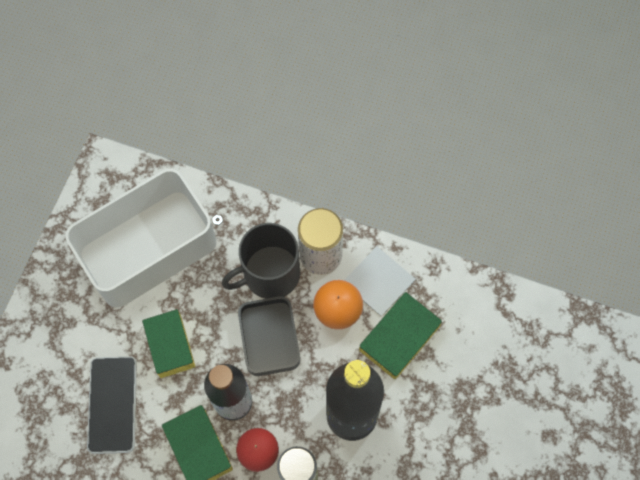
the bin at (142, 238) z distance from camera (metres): 1.58
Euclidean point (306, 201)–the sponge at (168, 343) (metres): 1.03
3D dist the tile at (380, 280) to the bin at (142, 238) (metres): 0.38
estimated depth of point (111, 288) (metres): 1.47
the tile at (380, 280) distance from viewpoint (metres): 1.55
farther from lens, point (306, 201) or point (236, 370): point (306, 201)
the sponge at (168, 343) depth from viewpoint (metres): 1.49
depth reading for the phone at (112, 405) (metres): 1.49
